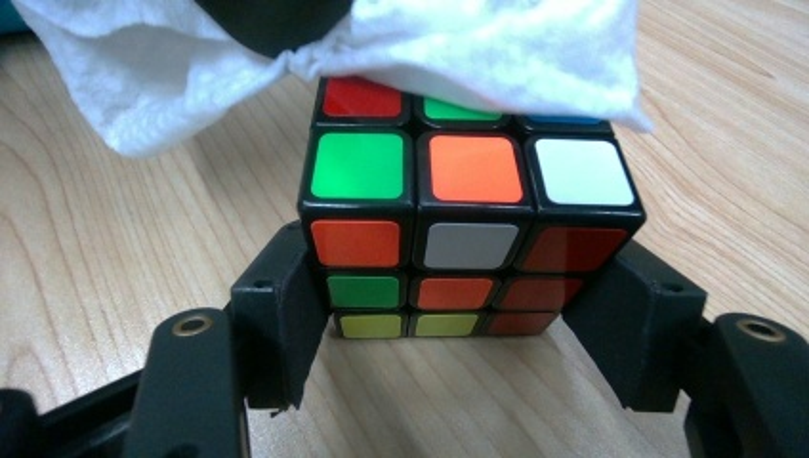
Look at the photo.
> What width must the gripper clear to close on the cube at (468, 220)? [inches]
2.0in
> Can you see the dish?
no
